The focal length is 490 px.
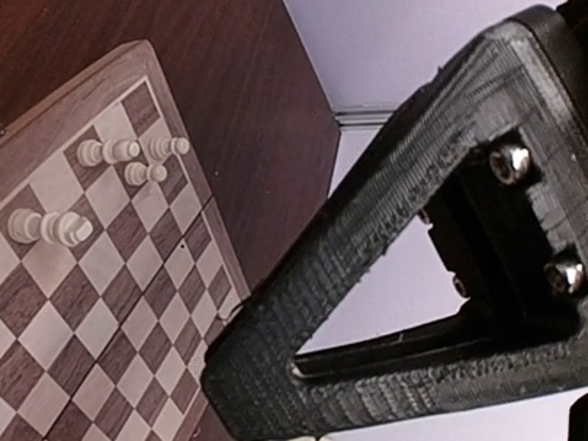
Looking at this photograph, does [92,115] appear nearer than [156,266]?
Yes

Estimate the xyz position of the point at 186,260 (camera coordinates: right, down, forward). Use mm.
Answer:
(-84, 32, 380)

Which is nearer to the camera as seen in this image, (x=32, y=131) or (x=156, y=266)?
(x=32, y=131)

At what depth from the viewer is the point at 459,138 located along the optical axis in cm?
7.3

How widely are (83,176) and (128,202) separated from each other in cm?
4.4

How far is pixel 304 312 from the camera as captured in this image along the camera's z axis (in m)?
0.078

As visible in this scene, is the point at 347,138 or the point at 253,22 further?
the point at 347,138

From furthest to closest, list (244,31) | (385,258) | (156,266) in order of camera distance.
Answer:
(385,258) → (244,31) → (156,266)

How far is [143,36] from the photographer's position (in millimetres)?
354

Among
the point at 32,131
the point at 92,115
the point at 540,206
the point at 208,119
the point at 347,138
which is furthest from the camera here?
the point at 347,138

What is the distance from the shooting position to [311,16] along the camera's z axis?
2.190ft

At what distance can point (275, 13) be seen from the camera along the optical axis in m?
0.574

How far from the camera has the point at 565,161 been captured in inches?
2.72

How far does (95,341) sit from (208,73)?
0.270 metres

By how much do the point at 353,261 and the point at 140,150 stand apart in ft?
0.903

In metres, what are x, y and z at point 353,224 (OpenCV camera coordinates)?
(0.009, 0.001, 0.077)

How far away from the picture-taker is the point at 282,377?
79 millimetres

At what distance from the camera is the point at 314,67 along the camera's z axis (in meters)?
0.764

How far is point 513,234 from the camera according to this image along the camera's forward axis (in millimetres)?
82

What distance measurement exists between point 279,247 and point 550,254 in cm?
53.2

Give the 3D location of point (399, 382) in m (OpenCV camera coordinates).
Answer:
(0.018, 0.027, 0.077)

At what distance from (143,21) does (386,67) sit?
475 mm

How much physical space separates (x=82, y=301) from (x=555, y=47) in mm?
280
